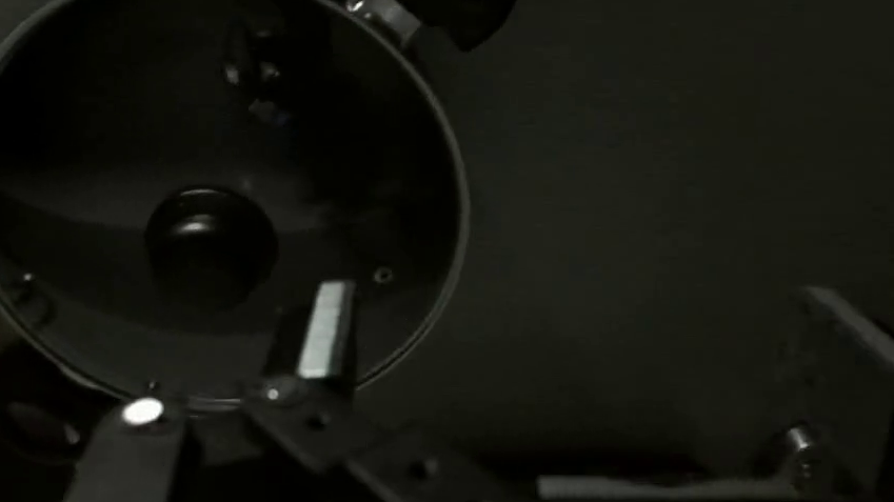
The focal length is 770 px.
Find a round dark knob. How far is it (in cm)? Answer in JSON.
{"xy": [209, 228], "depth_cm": 33.8}
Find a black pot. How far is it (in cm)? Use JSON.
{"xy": [209, 162], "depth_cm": 47.3}
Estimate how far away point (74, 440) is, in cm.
48.5
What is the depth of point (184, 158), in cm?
46.9
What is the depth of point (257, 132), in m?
0.468
